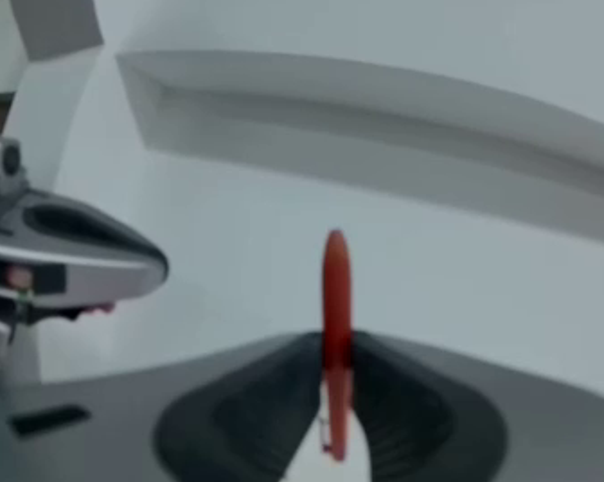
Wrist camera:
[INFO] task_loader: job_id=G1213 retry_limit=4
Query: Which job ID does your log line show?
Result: G1213
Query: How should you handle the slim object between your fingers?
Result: Grip gently and keep it steady.
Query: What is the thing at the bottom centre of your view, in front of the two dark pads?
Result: It is a slim red object with a rounded tip, standing upright.
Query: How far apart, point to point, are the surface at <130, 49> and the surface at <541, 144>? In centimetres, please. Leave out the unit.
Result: 81.3
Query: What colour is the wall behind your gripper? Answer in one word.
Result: White
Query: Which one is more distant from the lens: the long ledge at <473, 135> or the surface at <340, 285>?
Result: long ledge at <473, 135>
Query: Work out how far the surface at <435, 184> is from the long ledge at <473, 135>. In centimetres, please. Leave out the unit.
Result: 12.6
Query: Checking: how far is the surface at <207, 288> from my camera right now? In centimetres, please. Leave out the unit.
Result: 55.1
